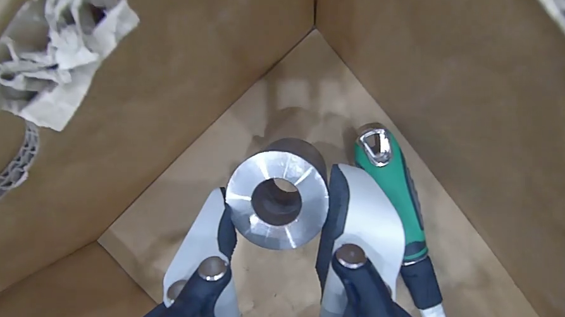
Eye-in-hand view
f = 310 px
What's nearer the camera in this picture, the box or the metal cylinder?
The box

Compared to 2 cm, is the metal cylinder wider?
Yes

